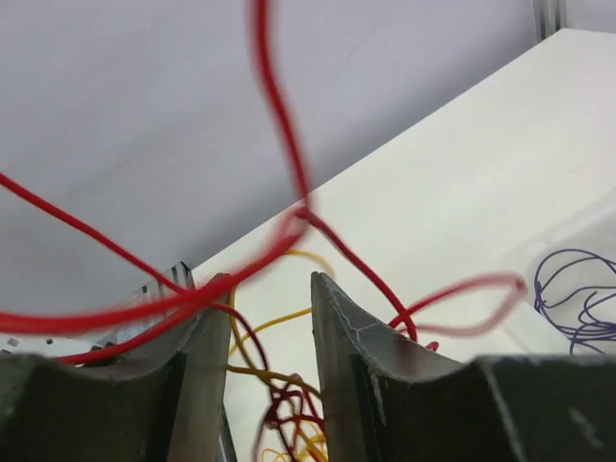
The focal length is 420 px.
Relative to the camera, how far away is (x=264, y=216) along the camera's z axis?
0.703 m

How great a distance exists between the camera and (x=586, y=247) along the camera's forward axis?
342 mm

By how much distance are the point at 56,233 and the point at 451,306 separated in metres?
0.544

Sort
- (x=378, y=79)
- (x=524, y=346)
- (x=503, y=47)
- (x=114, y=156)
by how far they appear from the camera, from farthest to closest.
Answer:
(x=503, y=47)
(x=378, y=79)
(x=114, y=156)
(x=524, y=346)

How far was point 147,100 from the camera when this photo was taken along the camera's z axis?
0.547 metres

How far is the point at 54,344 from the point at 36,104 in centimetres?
33.1

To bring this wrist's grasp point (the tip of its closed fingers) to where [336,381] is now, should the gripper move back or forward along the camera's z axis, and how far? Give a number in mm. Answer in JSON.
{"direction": "back", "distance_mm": 61}

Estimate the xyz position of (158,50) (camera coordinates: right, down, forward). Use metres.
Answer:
(-0.194, -0.234, 0.522)

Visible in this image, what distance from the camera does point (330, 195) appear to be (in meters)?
0.633

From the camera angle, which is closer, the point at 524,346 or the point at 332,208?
the point at 524,346

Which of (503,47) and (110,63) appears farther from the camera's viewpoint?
(503,47)

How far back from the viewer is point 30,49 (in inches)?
18.44

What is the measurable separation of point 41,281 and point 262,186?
0.376m

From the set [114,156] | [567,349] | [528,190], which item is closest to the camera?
[567,349]

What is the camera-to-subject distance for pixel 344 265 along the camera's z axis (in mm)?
521

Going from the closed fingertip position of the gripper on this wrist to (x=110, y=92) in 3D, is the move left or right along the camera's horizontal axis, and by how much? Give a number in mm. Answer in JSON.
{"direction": "left", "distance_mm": 246}

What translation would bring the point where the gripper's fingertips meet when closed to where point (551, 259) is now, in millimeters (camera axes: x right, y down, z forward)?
(203, 5, 191)

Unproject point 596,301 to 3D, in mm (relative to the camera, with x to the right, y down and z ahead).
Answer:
(236, 58, 359)

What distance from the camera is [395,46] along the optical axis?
0.644 meters

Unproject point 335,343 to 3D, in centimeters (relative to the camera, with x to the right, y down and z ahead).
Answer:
(0.6, 2.4, 9.1)

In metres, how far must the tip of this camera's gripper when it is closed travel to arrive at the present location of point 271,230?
0.490

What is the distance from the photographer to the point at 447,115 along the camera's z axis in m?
0.654

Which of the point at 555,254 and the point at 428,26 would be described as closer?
the point at 555,254

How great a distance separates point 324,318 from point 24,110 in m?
0.558

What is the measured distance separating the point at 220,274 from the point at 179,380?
55.7 centimetres

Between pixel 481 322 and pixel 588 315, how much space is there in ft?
0.266

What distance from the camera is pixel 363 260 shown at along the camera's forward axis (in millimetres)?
514
